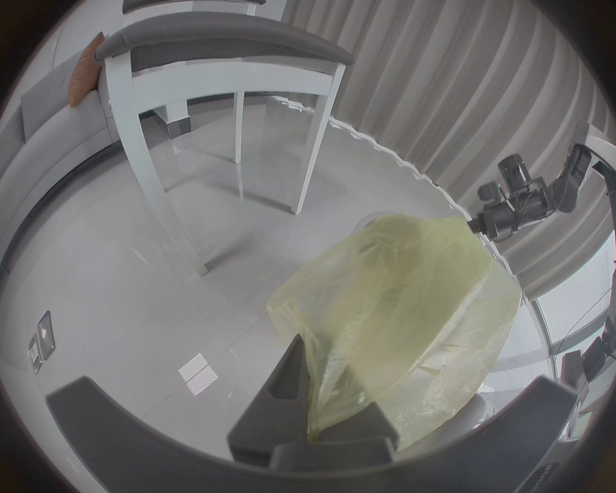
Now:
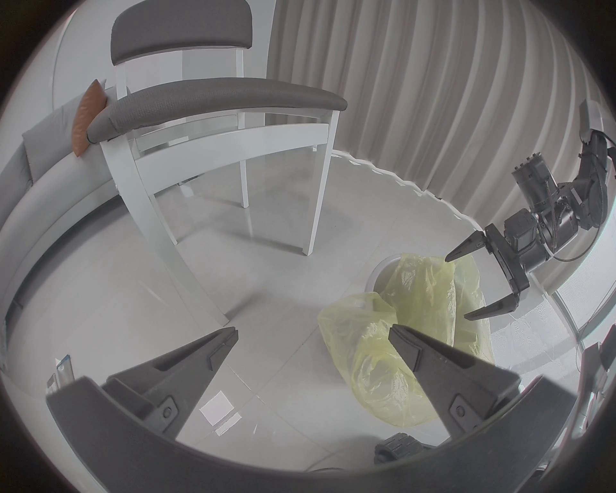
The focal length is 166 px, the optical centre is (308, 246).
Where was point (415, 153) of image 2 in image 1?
[419, 135]
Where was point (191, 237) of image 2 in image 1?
[179, 188]
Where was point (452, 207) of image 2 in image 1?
[448, 196]
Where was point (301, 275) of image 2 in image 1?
[287, 233]
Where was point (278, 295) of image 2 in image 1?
[262, 249]
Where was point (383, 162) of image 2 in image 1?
[385, 140]
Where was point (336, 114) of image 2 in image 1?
[341, 69]
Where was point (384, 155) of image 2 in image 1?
[386, 133]
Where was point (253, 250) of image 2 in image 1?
[241, 204]
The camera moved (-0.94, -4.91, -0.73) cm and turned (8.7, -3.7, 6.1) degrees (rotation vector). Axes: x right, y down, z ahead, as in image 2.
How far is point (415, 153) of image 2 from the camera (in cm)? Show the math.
Match in image 1: (419, 135)
Lens distortion: too large to triangulate
Depth by eye ≈ 101.7 cm
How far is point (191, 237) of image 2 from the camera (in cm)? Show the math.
Match in image 1: (179, 188)
Lens distortion: too large to triangulate
Depth by eye ≈ 55.2 cm
